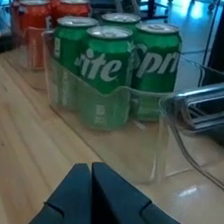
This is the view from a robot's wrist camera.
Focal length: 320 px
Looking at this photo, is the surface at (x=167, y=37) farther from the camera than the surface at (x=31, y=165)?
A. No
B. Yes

B.

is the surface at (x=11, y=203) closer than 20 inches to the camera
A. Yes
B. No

A.

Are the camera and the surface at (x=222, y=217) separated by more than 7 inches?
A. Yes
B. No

A.

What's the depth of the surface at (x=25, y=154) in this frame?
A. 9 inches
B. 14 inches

B.

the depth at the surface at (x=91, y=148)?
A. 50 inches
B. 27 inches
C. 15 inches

C.

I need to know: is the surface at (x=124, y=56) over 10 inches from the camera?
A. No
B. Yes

B.

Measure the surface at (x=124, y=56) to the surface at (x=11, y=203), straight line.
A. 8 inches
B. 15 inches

A.

